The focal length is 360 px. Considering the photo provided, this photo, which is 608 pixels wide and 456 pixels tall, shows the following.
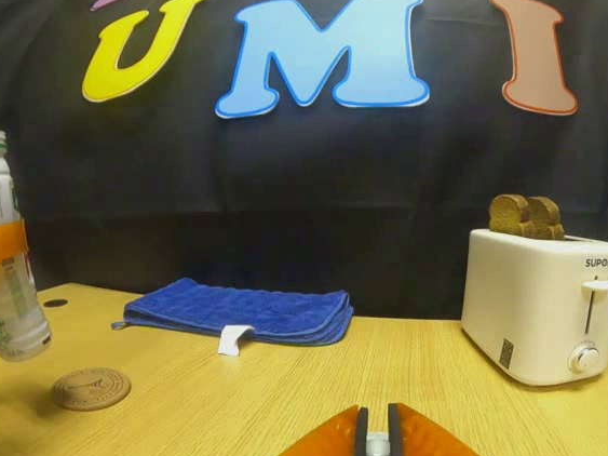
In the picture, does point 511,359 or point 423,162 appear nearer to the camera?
point 511,359

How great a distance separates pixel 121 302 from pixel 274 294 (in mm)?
318

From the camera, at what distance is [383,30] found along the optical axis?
48.8 cm

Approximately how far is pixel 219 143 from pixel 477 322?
500mm

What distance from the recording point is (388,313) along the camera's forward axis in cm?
52.7

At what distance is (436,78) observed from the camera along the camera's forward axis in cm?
47.2

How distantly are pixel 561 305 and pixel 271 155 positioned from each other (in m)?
0.463

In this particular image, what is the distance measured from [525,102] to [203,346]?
2.094ft

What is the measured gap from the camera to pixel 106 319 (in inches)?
19.73

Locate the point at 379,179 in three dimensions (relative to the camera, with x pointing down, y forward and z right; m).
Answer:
(-0.084, 0.507, 0.112)

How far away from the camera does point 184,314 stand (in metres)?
0.475

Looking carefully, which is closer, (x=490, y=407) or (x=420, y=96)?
(x=490, y=407)

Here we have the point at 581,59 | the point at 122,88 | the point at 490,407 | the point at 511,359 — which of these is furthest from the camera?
the point at 122,88

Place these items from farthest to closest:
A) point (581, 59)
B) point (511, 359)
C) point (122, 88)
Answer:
1. point (122, 88)
2. point (581, 59)
3. point (511, 359)

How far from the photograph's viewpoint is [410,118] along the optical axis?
48.5 centimetres

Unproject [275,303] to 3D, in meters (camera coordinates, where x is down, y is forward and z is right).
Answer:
(0.129, 0.519, -0.045)

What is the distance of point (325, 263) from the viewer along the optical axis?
0.545m

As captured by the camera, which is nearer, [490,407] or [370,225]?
[490,407]

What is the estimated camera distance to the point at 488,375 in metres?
0.286

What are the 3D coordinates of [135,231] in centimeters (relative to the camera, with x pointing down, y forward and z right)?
(0.0, 62.7, -33.6)

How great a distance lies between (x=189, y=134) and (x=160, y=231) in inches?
8.12

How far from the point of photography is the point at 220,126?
1.829 ft

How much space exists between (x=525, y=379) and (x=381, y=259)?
0.308 meters
